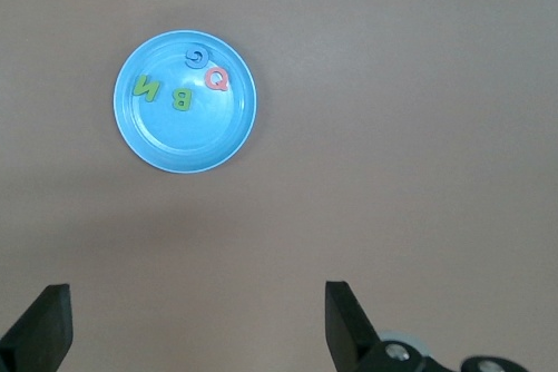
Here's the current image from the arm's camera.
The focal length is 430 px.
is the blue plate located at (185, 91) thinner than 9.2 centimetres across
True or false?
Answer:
False.
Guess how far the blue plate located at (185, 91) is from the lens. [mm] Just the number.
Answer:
617
